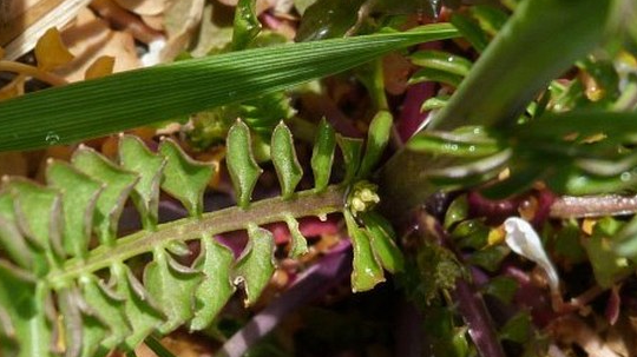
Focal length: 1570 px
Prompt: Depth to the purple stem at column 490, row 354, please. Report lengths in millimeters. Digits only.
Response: 264

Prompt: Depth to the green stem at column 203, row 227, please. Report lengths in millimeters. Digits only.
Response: 234

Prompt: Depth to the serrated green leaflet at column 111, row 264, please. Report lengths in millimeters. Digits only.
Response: 216

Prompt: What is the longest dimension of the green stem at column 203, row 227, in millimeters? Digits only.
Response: 46

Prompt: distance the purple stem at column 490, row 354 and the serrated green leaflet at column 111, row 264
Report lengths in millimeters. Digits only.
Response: 75

